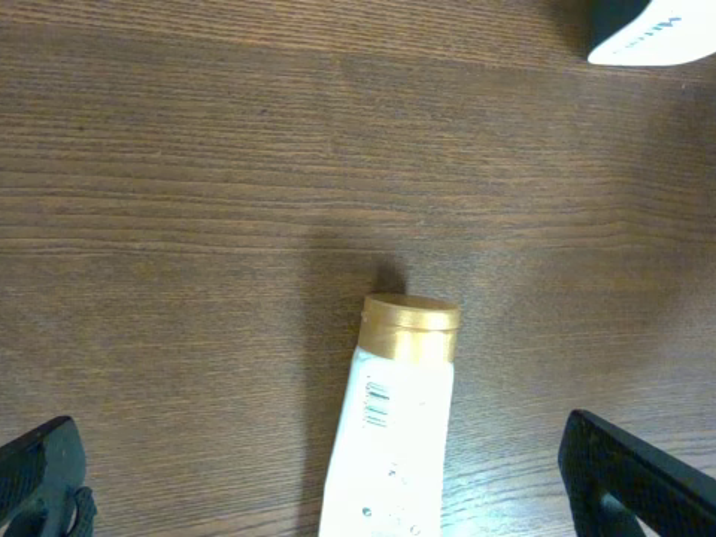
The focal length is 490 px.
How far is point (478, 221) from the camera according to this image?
0.938 ft

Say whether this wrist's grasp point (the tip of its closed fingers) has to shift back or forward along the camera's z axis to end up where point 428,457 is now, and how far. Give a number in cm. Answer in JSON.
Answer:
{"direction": "forward", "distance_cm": 14.4}

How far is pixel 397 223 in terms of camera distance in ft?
0.885

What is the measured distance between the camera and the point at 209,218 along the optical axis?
23.7 centimetres

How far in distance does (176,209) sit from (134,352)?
73 mm

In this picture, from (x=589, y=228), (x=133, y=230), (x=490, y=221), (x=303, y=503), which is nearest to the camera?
(x=133, y=230)

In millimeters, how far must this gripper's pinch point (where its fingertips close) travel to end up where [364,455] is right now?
156

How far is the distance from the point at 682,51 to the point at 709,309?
0.173 m

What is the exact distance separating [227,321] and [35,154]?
4.64 inches

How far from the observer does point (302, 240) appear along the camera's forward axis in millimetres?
253

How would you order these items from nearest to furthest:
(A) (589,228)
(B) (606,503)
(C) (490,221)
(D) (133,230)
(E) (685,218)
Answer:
(B) (606,503) → (D) (133,230) → (C) (490,221) → (A) (589,228) → (E) (685,218)

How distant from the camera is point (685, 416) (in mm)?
349

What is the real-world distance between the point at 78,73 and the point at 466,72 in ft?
0.659

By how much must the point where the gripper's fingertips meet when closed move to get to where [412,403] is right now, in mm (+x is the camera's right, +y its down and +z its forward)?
(33, 30, 137)

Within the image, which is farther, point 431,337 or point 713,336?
point 713,336

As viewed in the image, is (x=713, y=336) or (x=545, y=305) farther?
(x=713, y=336)

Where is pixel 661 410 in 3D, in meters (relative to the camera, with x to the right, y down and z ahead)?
(0.206, 0.097, 0.342)

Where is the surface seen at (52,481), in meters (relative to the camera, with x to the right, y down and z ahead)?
(-0.054, 0.038, 0.081)

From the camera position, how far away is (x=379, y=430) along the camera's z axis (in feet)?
0.769

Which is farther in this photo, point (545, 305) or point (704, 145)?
point (704, 145)

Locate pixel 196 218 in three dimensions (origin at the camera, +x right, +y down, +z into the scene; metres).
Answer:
(-0.081, -0.025, 0.235)

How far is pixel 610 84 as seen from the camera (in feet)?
1.014

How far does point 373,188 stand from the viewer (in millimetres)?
264

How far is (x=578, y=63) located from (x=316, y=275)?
0.205 m

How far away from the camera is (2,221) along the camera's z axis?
0.208 meters

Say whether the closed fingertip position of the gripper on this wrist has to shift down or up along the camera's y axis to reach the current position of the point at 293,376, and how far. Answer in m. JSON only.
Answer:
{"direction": "down", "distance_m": 0.024}

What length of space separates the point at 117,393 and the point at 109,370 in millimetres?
12
